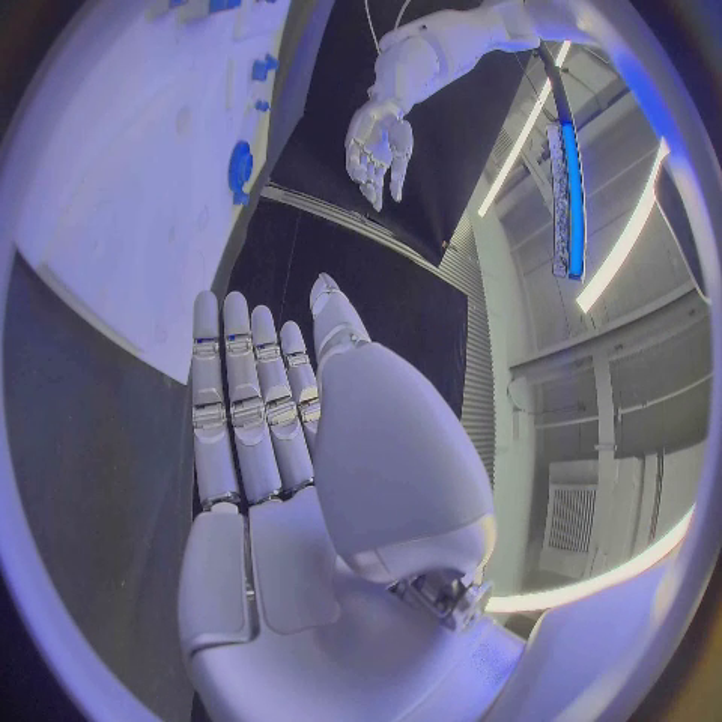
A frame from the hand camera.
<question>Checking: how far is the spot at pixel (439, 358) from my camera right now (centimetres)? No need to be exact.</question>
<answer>Close to 116 centimetres.</answer>
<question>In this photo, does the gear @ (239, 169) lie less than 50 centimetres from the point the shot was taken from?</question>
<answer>Yes.</answer>
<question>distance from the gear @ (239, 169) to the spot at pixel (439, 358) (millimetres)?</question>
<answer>Estimated: 1177 millimetres.</answer>
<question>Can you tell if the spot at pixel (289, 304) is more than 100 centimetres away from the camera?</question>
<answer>No.</answer>
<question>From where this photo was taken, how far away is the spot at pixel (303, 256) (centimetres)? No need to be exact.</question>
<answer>84 centimetres or so.</answer>
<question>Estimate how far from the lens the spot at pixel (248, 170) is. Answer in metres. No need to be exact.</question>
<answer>0.23 metres.</answer>
